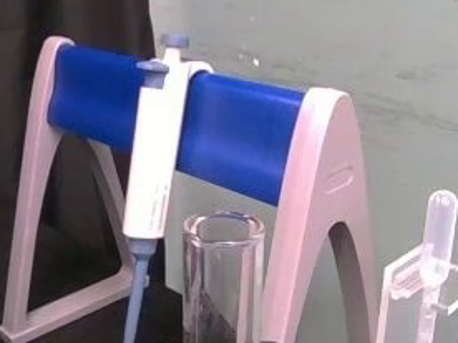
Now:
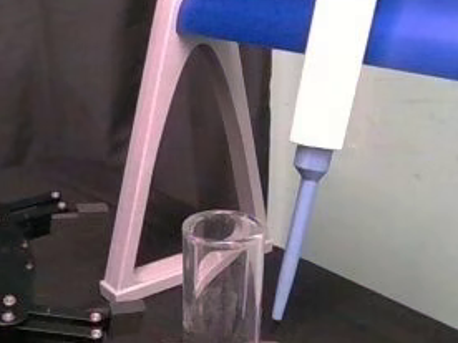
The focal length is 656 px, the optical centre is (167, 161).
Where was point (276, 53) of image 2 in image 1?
hidden
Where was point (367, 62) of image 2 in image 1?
[179, 169]
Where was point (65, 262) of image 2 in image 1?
out of view
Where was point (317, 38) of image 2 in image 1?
[137, 158]
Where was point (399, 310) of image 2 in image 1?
hidden
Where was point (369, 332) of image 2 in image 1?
out of view
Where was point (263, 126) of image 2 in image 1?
hidden
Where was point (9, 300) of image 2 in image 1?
out of view
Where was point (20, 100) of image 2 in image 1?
out of view
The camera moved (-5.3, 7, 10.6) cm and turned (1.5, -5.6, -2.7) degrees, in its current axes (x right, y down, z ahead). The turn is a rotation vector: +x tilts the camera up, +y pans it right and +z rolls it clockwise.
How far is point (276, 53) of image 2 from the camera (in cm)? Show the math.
In image 1: hidden, so can't triangulate
Estimated depth ≈ 93.1 cm
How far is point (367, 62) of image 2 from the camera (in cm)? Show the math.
In image 1: (179, 169)
Lens distortion: small
Without the rotation = (179, 169) rotated by (-1.5, 5.6, 2.7) degrees = (243, 188)
Disparity in y = 188 - 62 = 126 px
Pixels from centre = 188 - 161 = 27 px
Depth = (focal length * move down - pixels from centre * move ahead) / disparity = (656 * 7 - 27 * 10.6) / 126 = (4592 - 286.2) / 126 = 4305.8 / 126 = 34.2 cm
